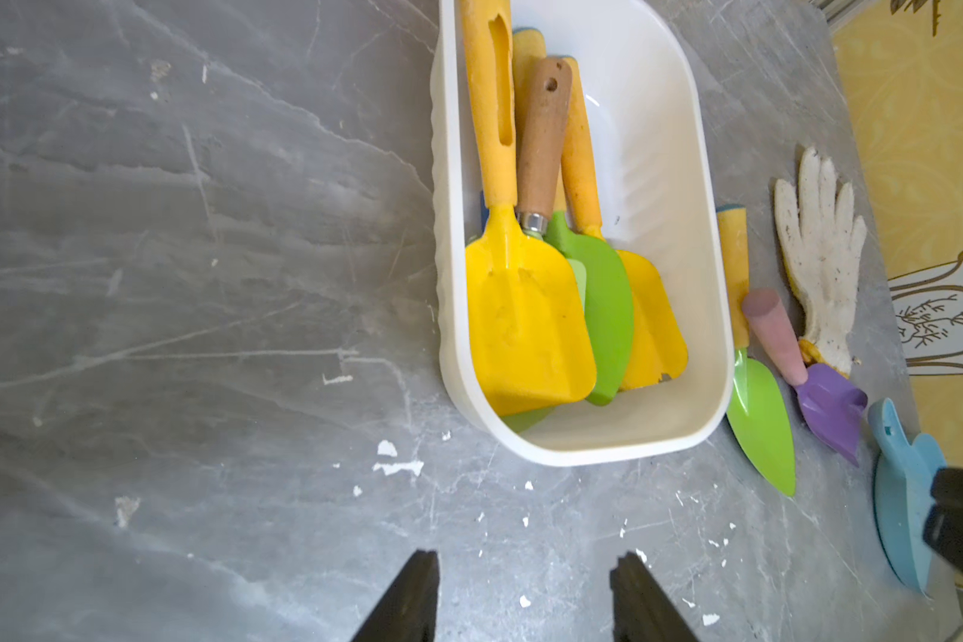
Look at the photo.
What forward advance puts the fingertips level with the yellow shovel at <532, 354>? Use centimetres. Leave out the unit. 12.3
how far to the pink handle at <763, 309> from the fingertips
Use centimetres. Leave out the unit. 27.1
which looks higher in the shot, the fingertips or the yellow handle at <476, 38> The yellow handle at <476, 38>.
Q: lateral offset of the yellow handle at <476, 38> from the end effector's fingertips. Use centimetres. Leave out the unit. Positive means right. -1.8
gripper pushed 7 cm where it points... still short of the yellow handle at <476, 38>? Yes.
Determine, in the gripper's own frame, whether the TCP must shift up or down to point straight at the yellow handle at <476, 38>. up
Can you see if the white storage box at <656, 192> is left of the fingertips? No.
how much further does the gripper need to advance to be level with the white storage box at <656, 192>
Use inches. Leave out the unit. 8.7
